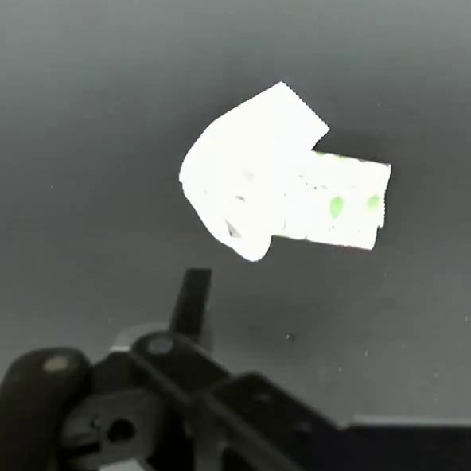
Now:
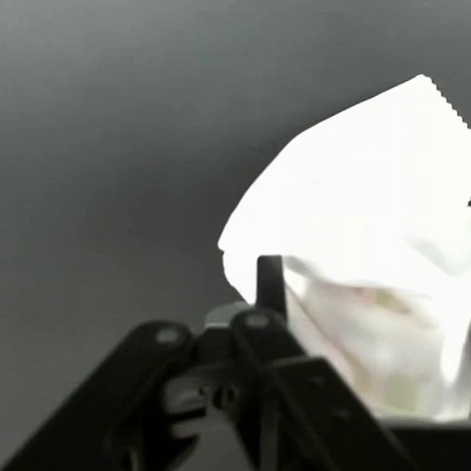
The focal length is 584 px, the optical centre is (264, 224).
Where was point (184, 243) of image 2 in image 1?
[166, 173]
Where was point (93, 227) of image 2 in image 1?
[116, 167]
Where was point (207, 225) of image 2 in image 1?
[177, 162]
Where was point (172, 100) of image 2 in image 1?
[152, 97]
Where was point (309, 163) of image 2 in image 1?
[227, 127]
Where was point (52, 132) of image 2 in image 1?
[90, 117]
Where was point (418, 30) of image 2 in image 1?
[277, 53]
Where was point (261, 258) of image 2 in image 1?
moved
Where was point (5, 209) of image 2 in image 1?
[69, 160]
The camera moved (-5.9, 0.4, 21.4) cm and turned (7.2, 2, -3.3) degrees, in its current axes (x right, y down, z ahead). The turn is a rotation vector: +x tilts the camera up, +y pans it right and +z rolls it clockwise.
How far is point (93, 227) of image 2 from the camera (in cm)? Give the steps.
Same point in image 1: (116, 167)
Lens distortion: small
Without the rotation = (116, 167) rotated by (-7.2, -2, 3.3) degrees = (96, 231)
Parallax in y = 231 − 227 = 4 px, too small to triangulate
Depth by eye ≈ 25.6 cm
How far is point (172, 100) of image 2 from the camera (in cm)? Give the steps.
Same point in image 1: (152, 97)
Lens distortion: small
Without the rotation = (152, 97) rotated by (-7.2, -2, 3.3) degrees = (138, 165)
Parallax in y = 165 − 100 = 65 px
Pixels from centre = 165 − 224 = -59 px
Depth = (focal length × move down − pixels from centre × move ahead) / parallax = (584 × 0.4 − (-59) × 21.4) / 65 = (233.6 − (-1262.6)) / 65 = 1496.2 / 65 = 23.0 cm
